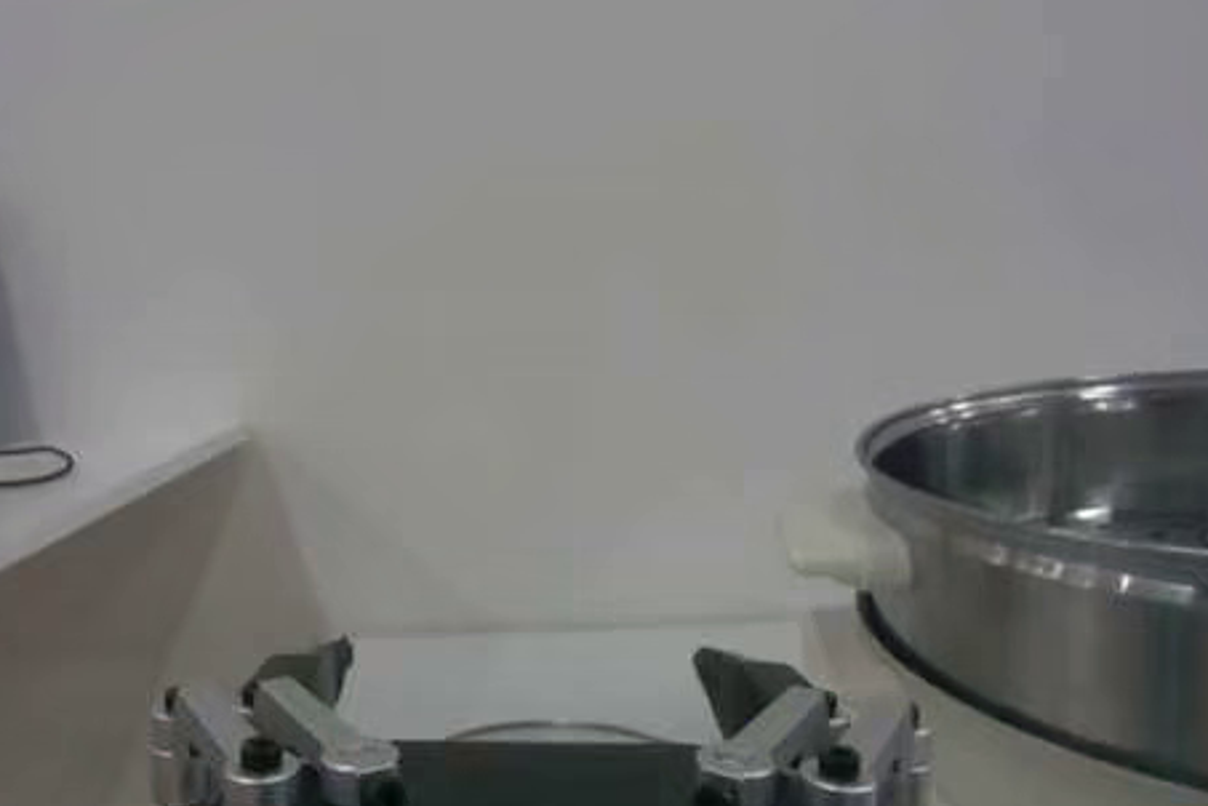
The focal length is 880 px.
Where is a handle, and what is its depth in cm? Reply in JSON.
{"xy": [846, 548], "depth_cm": 36.3}
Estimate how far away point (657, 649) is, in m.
0.698
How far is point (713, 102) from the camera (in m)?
0.651
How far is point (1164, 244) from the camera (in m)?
0.605
